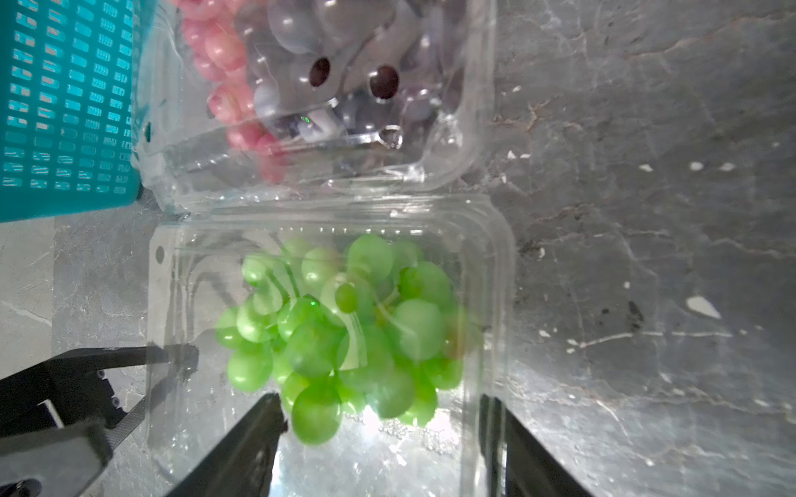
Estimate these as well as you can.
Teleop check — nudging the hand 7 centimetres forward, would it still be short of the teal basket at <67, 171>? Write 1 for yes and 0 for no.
1
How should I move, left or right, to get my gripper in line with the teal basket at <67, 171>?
left
